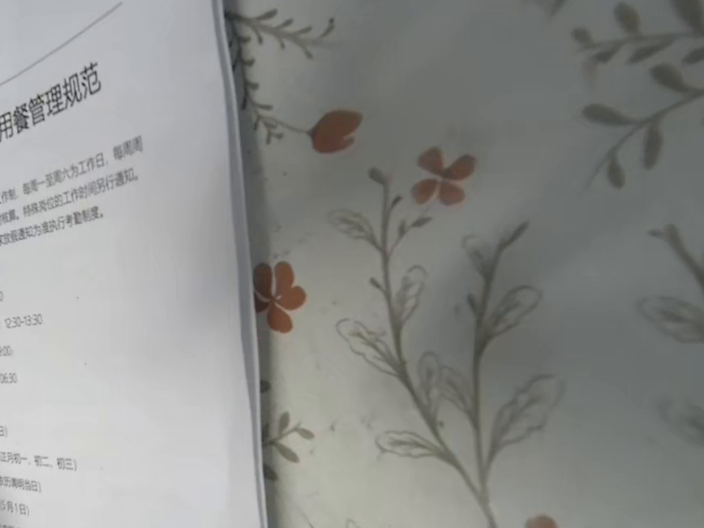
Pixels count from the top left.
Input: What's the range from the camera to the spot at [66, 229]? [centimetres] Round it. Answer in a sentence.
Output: The spot at [66, 229] is at a depth of 17 centimetres.
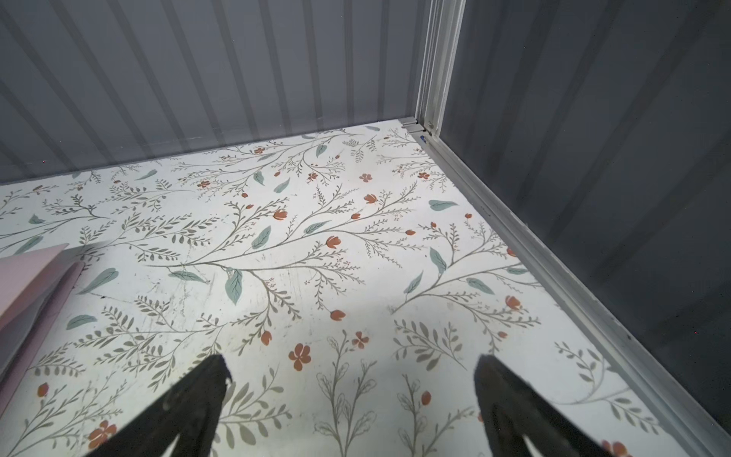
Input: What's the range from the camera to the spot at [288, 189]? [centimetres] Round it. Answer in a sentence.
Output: The spot at [288, 189] is at a depth of 32 centimetres.
